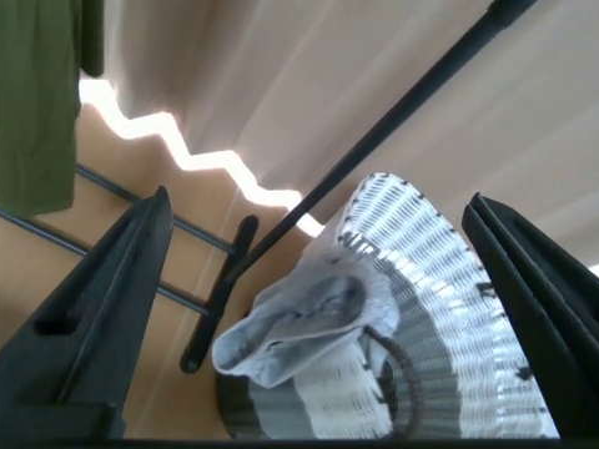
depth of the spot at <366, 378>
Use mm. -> 434
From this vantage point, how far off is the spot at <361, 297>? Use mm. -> 396
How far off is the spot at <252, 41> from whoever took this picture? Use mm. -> 688
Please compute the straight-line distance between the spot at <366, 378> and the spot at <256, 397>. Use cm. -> 26.3
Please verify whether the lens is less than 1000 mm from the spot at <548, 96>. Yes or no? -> Yes.
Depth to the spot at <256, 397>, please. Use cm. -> 63.0
